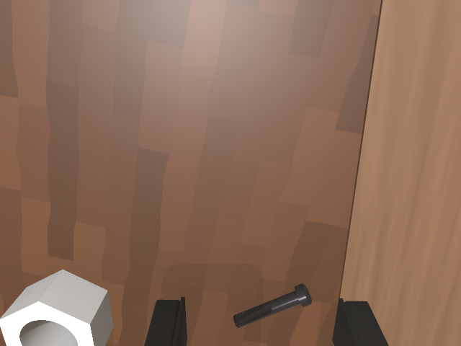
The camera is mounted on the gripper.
40mm forward along the gripper axis — would that still leave it short of point column 195, row 259? True or false? -> False
23mm forward along the gripper axis — would that still leave it short of the bolt? True or false? -> False
24mm forward along the gripper axis — would that still leave it short of point column 99, row 305? True or false? -> False
30mm forward along the gripper axis — would that still leave it short of point column 328, row 97? True or false? -> False
What's the left-right and up-down distance between where the gripper is pointing and the nut in millimetres? -> Left 67mm; up 1mm
Is point column 328, row 97 leftwards compared to the claw? True or false? -> False
Point column 195, row 259 — how much sideways and how much up or down to line up in millimetres? -> Left 23mm; up 11mm
